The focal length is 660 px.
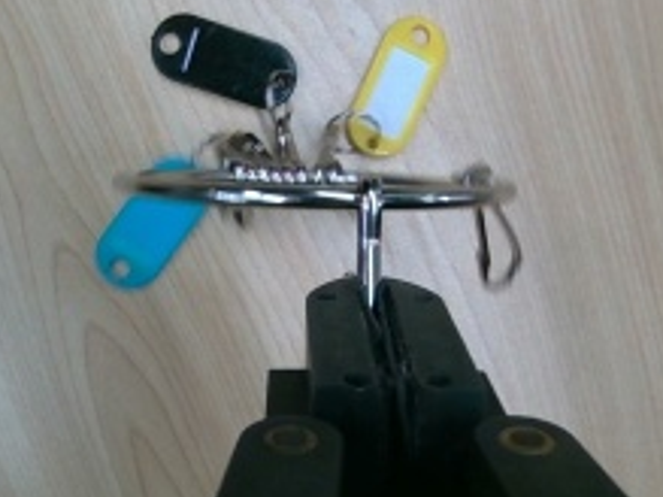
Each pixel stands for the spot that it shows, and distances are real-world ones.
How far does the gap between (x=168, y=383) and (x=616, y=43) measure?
19.1 centimetres

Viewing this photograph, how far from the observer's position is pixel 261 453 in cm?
6.8

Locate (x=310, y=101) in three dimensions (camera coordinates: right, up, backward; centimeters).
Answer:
(-0.7, 4.8, -21.9)

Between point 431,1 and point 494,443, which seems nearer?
point 494,443

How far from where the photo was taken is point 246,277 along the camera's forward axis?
221 millimetres

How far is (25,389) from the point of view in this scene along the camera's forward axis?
213 mm

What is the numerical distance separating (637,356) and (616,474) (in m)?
0.045

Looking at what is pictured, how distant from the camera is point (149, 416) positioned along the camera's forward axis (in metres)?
0.219

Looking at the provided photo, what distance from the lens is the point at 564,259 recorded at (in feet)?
0.766

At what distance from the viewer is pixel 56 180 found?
21.1cm

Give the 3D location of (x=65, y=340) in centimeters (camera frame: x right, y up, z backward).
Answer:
(-8.8, -3.1, -21.4)

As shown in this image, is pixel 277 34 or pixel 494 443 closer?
pixel 494 443

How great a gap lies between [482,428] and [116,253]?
166 millimetres

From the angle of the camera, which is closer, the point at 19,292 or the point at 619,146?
the point at 19,292

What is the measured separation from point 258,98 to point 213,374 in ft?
0.304

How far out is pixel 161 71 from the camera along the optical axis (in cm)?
21.2

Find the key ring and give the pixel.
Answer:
[307, 192]

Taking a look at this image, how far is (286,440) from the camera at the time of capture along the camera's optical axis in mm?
72
